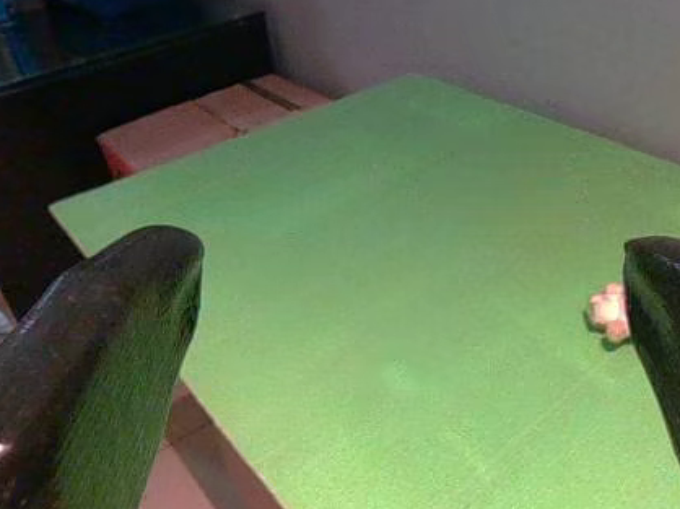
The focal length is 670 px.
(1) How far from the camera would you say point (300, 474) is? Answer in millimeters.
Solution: Roughly 343 mm
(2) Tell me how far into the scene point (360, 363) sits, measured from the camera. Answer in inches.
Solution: Roughly 15.8 in
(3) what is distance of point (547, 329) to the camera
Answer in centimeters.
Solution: Roughly 41.0 cm
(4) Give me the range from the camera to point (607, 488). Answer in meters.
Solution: Roughly 0.323 m
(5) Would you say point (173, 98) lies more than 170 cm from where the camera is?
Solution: Nope
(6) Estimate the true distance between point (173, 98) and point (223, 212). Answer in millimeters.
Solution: Roughly 470 mm
